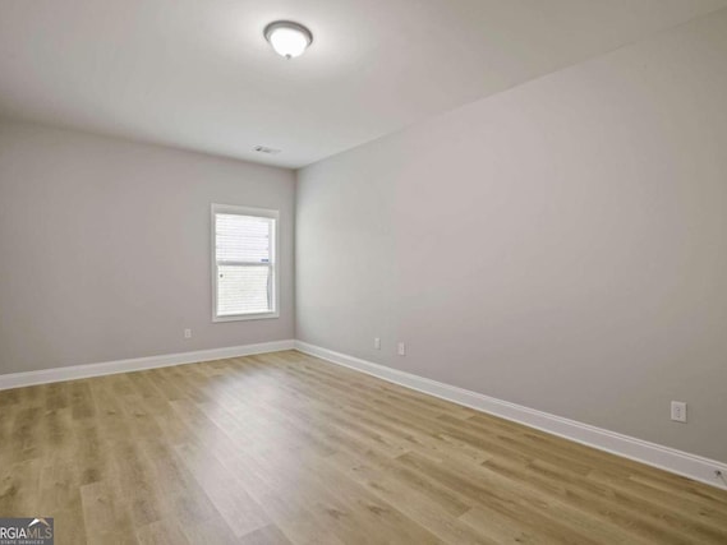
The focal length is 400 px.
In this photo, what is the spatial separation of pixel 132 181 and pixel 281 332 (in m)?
2.68

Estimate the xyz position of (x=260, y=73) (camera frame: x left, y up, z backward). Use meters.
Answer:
(0.76, 1.47, -2.97)

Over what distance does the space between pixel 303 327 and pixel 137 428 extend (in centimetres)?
289

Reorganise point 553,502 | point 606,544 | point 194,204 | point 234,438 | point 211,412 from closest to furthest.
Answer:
1. point 606,544
2. point 553,502
3. point 234,438
4. point 211,412
5. point 194,204

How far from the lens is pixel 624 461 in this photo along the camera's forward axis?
241 centimetres

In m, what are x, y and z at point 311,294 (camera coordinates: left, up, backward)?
(0.72, -0.30, -5.59)

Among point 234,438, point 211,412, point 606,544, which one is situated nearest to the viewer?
point 606,544

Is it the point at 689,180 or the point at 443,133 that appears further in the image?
the point at 443,133

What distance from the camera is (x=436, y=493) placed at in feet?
6.88

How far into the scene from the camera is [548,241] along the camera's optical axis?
9.51 ft

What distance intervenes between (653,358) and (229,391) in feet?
11.5

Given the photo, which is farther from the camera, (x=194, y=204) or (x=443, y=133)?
(x=194, y=204)

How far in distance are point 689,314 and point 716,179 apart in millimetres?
776

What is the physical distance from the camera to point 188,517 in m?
1.92

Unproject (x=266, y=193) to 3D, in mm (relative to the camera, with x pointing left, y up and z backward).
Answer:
(1356, 1115, -5665)

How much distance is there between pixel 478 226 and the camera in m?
3.38

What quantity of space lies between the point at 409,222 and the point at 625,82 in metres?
2.10

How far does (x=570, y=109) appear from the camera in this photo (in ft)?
9.05

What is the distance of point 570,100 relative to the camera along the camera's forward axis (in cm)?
276

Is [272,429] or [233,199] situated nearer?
[272,429]

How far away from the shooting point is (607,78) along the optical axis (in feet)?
8.41

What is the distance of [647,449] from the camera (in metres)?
2.38

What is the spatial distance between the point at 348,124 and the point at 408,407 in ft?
9.08
